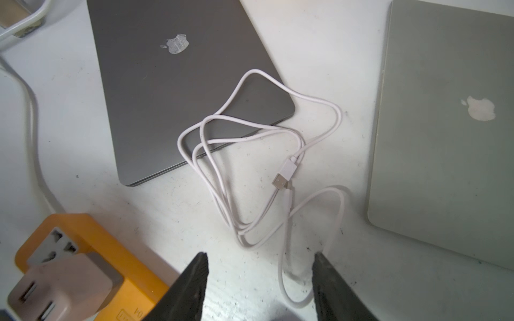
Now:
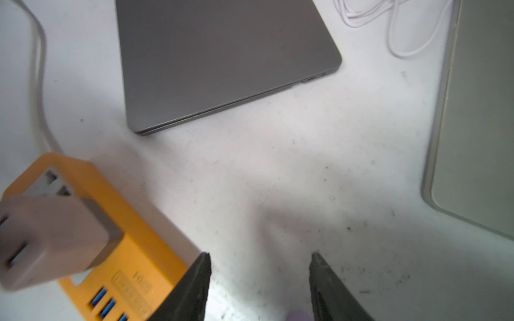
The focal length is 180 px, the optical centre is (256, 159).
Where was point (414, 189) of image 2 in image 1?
[358, 210]
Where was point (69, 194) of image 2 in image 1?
[74, 249]
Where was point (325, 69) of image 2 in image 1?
[284, 116]
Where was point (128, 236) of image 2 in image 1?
[127, 279]
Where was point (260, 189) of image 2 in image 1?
[236, 223]
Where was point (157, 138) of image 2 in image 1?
[145, 186]
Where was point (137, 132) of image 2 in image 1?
[128, 185]
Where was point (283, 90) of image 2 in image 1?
[250, 135]
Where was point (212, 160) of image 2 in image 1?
[195, 202]
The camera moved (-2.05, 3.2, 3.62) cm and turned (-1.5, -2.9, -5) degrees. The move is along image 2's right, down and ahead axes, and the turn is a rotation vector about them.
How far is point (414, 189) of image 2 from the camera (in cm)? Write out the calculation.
In image 1: (358, 210)
Lens distortion: small
Without the rotation = (358, 210) rotated by (1.5, 2.9, 5) degrees = (365, 216)
Parallax in x = 365 - 414 = -49 px
Pixels from centre = 365 - 256 = 109 px
Depth = (focal length * move right - pixels from centre * move ahead) / parallax = (180 * (-2.05) - 109 * 3.62) / (-49) = (-369 - 394.58) / (-49) = -763.58 / (-49) = 15.6 cm
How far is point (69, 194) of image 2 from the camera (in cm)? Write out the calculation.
In image 1: (74, 249)
Lens distortion: small, but non-square pixels can throw off triangulation
Depth by eye ~ 12.6 cm
